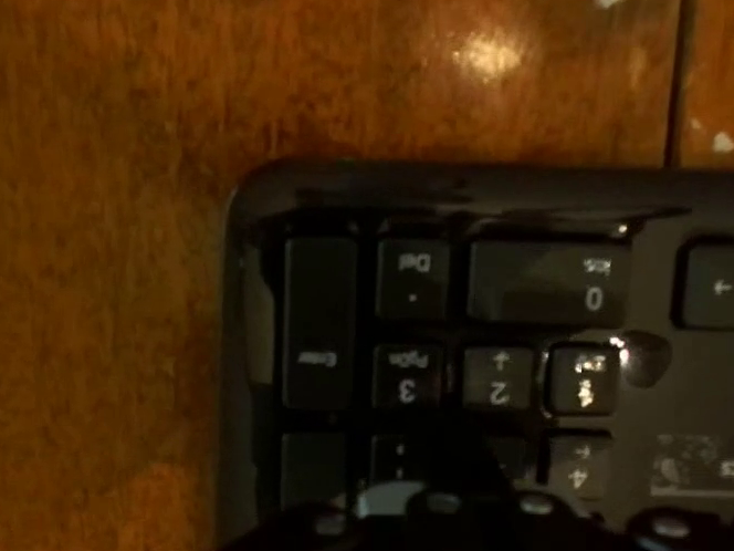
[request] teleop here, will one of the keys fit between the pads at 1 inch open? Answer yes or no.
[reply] yes
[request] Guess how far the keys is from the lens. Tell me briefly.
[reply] 6.7 inches, roughly.
